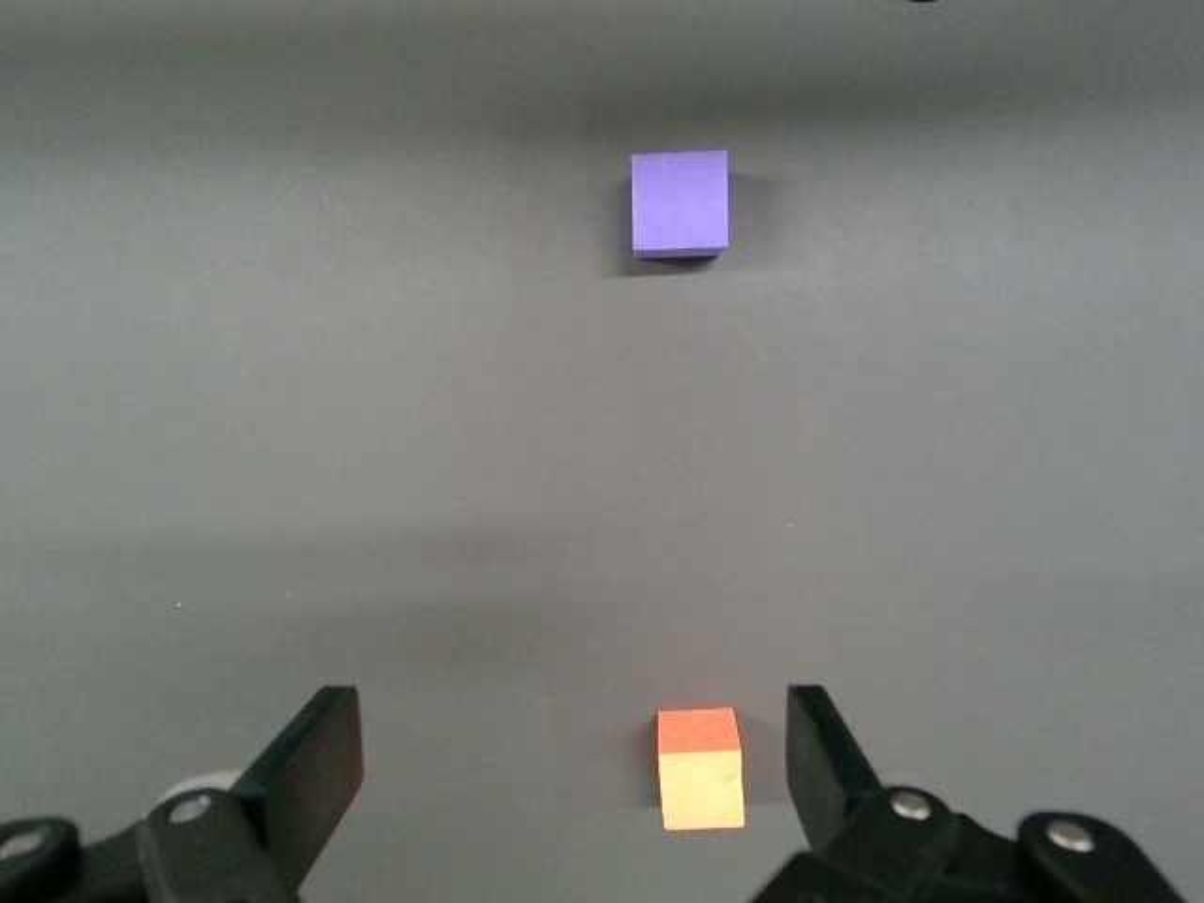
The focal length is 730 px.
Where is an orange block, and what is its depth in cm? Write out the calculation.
Pixel: (700, 764)
Edge pixels: (657, 771), (742, 767)
Size in pixels = √((742 − 657)² + (771 − 767)²) = 85 px
Physical size ≈ 6.3 cm
Depth = focal length × physical size ÷ size in pixels = 730 × 6.3 ÷ 85 = 54.1 cm
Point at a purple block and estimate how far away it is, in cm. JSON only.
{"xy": [681, 202], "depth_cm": 47.7}
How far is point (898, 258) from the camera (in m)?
0.523
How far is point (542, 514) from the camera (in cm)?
56.9
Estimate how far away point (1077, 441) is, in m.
0.536
